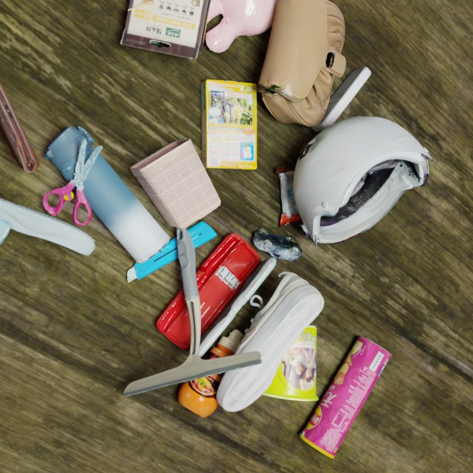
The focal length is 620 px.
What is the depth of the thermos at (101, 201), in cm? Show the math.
Edge pixels: (59, 135), (157, 251)
Real size across the line of sight ≈ 22.5 cm
Size in pixels = √((157 − 59)² + (251 − 135)²) = 152 px
Depth = focal length × real size / size in pixels = 620 × 22.5 / 152 = 91.8 cm
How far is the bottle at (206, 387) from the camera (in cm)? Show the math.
Edge pixels: (242, 333), (182, 406)
Real size across the line of sight ≈ 15.4 cm
Size in pixels = √((242 − 182)² + (406 − 333)²) = 94 px
Depth = focal length × real size / size in pixels = 620 × 15.4 / 94 = 101.6 cm
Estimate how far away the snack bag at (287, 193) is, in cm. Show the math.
Edge pixels: (285, 166), (289, 224)
Real size across the line of sight ≈ 9.8 cm
Size in pixels = √((289 − 285)² + (224 − 166)²) = 58 px
Depth = focal length × real size / size in pixels = 620 × 9.8 / 58 = 104.8 cm
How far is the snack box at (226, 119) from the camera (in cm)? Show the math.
Edge pixels: (229, 80), (229, 169)
Real size across the line of sight ≈ 14.3 cm
Size in pixels = 169 − 80 = 89 px
Depth = focal length × real size / size in pixels = 620 × 14.3 / 89 = 99.6 cm
